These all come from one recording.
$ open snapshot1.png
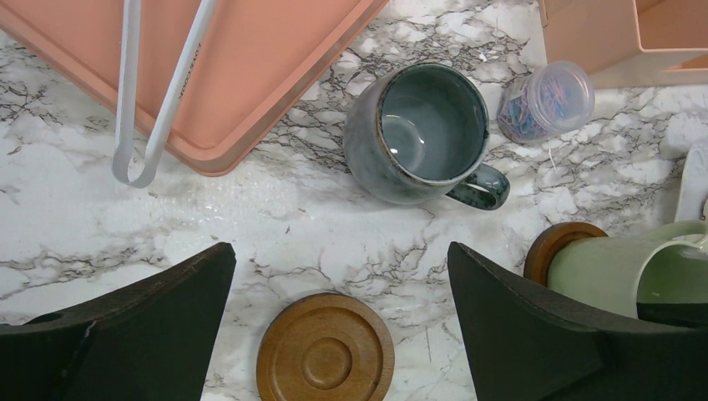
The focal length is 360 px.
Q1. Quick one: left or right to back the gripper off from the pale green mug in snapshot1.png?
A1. left

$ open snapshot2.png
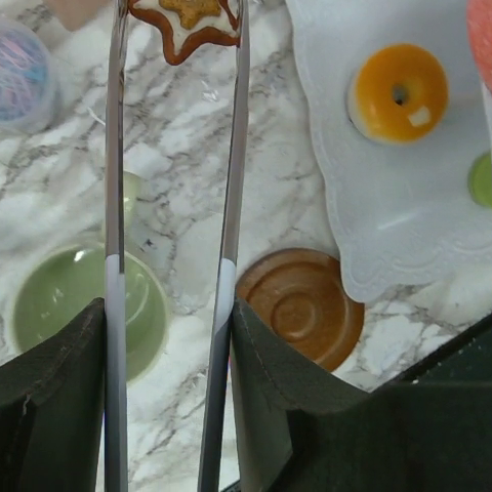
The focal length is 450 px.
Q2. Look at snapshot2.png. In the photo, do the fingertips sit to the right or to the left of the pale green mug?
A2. right

